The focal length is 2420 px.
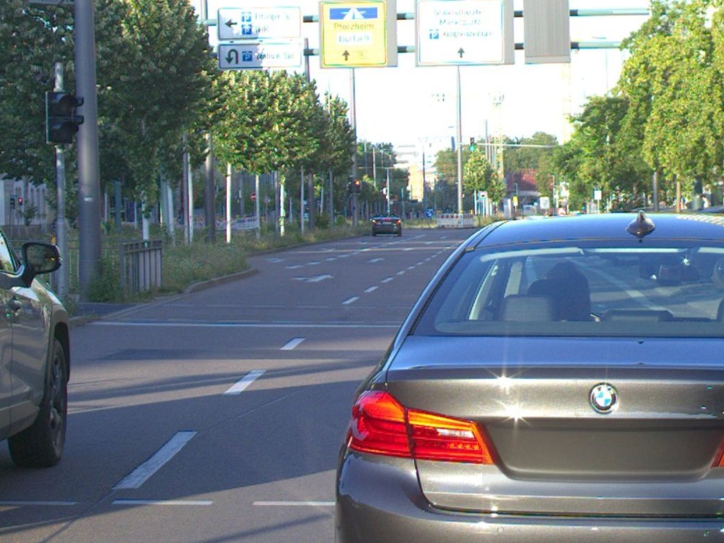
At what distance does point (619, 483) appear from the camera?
6.66 meters

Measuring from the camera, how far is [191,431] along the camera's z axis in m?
15.7

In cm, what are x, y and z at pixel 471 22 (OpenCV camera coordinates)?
(308, -697, 6794)

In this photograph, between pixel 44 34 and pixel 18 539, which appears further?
pixel 44 34

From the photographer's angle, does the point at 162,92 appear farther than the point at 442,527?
Yes

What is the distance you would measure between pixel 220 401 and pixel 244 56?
50758 mm

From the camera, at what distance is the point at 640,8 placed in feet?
223

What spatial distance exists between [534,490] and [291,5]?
62039mm

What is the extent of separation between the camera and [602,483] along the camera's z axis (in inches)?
264

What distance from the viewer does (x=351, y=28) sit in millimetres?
68184

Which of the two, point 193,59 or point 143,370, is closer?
point 143,370

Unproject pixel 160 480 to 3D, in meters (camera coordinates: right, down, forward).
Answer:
(-1.08, 1.12, 13.12)

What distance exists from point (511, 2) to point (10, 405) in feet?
187

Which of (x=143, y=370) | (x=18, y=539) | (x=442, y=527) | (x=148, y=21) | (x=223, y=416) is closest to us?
(x=442, y=527)

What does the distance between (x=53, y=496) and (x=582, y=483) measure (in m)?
6.18

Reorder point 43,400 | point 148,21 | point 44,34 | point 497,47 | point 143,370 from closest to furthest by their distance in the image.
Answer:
point 43,400, point 143,370, point 44,34, point 148,21, point 497,47

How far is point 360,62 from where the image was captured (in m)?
68.3

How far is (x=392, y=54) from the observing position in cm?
6813

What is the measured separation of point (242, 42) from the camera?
225 feet

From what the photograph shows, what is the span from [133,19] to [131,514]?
34.3 m

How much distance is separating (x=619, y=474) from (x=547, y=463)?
8.1 inches

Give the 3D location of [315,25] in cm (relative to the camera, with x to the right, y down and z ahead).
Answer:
(-131, -691, 6825)

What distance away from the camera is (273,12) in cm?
6832
